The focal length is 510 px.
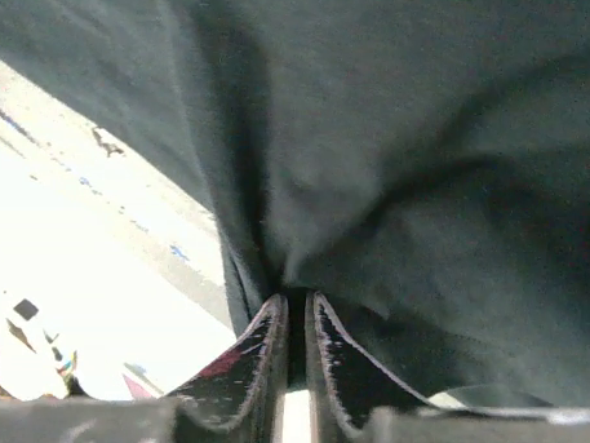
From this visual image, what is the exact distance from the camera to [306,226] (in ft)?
0.515

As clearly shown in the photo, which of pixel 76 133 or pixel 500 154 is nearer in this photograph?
pixel 500 154

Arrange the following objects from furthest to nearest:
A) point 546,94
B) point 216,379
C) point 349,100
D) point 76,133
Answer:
point 76,133, point 349,100, point 546,94, point 216,379

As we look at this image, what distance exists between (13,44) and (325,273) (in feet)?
0.620

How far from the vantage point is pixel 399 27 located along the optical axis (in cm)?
12.5

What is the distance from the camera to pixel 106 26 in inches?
7.60

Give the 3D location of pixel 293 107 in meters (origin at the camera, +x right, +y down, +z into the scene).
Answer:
(0.000, -0.034, 0.153)

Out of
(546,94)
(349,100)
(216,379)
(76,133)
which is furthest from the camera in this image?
(76,133)

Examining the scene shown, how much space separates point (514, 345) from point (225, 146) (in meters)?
0.109

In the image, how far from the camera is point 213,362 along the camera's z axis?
9.3 centimetres

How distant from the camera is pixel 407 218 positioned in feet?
0.490

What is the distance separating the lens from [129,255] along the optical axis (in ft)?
1.155

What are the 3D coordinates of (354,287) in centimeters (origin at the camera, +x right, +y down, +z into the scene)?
(1.9, 2.1, 15.8)

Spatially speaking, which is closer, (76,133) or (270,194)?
(270,194)

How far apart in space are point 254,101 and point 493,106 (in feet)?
0.231

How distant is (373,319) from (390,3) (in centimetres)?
9.4

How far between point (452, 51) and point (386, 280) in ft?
0.229

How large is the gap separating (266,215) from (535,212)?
79mm

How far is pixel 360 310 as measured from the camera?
0.531 feet

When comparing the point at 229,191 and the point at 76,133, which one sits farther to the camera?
the point at 76,133

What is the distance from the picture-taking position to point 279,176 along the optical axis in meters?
0.161

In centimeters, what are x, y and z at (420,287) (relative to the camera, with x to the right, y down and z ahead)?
(3.9, 2.0, 15.5)

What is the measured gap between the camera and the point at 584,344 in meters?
0.140
